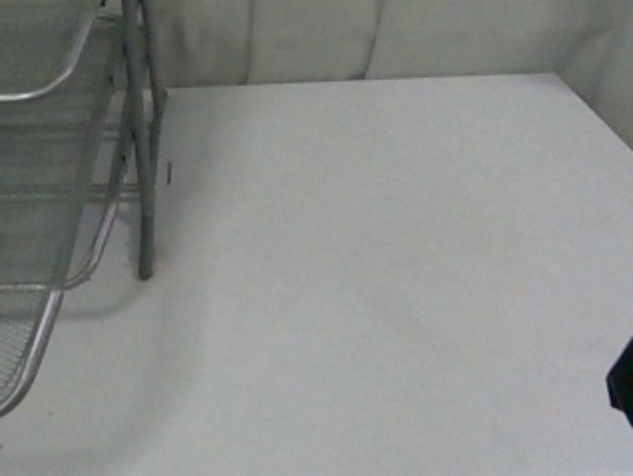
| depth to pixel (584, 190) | 0.636m |
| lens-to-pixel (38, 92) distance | 0.382m |
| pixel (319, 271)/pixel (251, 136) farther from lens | Pixel (251, 136) |
